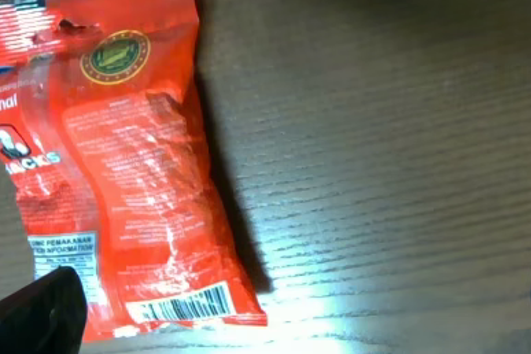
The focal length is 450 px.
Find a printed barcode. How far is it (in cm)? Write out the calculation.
Location: (206, 303)
Opposite edges: (133, 319), (230, 297)
Size in pixels = √((230 - 133)² + (319 - 297)²) = 99 px
Real size ≈ 4.3 cm
Distance from the camera = focal length × real size / size in pixels = 450 × 4.3 / 99 = 19.5 cm
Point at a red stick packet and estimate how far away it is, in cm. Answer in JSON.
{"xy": [69, 66], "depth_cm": 18.2}
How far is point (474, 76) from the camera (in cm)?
20.1
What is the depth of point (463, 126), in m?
0.205
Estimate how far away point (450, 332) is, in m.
0.219
